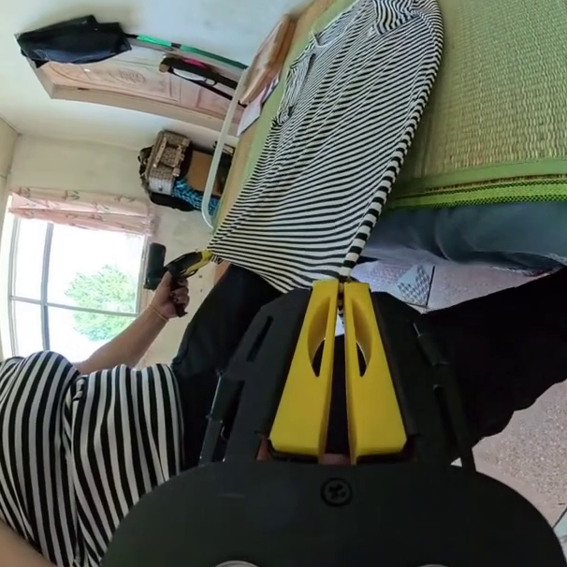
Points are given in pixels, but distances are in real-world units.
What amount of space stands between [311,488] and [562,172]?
0.668ft

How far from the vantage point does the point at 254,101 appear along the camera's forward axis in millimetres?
1044

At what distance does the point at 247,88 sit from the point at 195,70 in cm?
44.1

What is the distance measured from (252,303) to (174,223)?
294.4 centimetres

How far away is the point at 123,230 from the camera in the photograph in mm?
2798

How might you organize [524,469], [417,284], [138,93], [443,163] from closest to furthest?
[443,163] → [524,469] → [417,284] → [138,93]

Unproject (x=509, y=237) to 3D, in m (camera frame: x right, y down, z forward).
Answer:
(0.182, -0.040, 0.159)

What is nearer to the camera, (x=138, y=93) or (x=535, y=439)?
(x=535, y=439)

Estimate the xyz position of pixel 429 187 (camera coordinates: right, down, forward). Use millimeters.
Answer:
(125, -86, 196)

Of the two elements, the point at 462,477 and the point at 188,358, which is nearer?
the point at 462,477

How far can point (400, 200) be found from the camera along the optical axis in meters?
0.229

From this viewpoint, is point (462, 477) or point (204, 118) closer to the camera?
point (462, 477)

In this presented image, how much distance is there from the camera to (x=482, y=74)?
0.480ft

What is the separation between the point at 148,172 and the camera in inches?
87.10

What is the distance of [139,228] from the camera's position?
2.892m

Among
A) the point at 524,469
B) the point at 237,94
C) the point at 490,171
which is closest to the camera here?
the point at 490,171

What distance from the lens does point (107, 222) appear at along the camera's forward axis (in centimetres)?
270.9

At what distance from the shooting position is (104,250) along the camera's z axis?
294.8 centimetres

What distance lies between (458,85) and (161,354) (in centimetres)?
373.3

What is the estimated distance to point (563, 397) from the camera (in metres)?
0.328

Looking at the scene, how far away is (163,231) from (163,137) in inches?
46.34

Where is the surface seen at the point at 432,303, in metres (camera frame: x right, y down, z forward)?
(0.461, 0.063, 0.723)

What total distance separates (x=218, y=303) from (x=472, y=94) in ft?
1.808
